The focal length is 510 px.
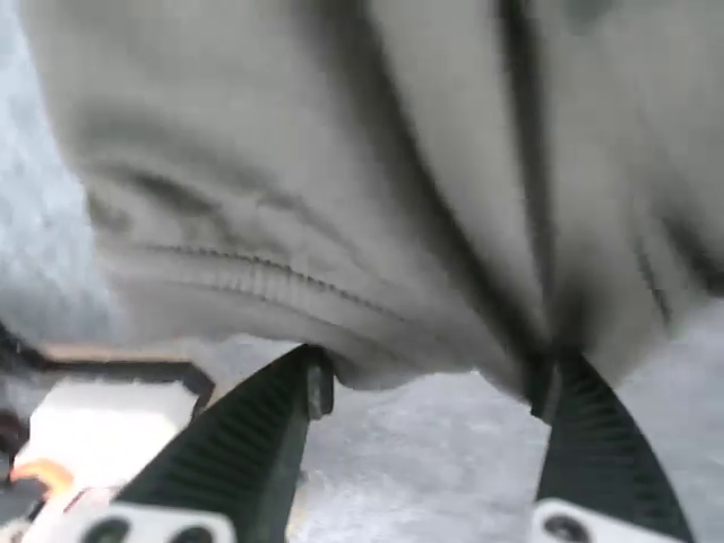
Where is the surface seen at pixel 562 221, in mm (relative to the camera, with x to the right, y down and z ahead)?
(48, -11, 120)

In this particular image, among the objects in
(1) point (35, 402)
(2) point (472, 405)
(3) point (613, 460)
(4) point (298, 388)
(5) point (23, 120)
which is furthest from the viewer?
(1) point (35, 402)

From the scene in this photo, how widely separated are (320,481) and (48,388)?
11.2 cm

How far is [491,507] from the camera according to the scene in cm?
20.6

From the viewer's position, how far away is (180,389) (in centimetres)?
18.7

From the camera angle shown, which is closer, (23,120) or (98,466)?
(23,120)

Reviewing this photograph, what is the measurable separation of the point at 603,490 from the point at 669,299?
0.07m

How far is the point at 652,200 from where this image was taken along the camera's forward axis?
117 mm

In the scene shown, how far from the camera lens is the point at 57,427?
0.611 feet

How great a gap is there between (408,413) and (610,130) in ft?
0.37

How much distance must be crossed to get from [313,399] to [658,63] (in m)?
0.10

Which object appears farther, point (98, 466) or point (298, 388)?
point (98, 466)

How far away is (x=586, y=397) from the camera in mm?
105

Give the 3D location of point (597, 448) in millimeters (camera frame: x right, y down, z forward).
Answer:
(43, 32, 91)

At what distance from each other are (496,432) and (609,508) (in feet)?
0.34

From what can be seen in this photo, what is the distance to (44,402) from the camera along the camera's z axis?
19.1cm

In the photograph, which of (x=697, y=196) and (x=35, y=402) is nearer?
(x=697, y=196)

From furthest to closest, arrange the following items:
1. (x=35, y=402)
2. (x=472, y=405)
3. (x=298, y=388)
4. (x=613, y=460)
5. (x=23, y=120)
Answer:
(x=35, y=402) > (x=472, y=405) > (x=23, y=120) > (x=298, y=388) > (x=613, y=460)

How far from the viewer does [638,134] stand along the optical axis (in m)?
0.11

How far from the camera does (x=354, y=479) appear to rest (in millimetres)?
207

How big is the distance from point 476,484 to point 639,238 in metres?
0.12

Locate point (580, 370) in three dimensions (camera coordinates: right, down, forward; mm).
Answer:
(50, 23, 114)

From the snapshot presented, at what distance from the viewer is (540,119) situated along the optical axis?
0.11 m
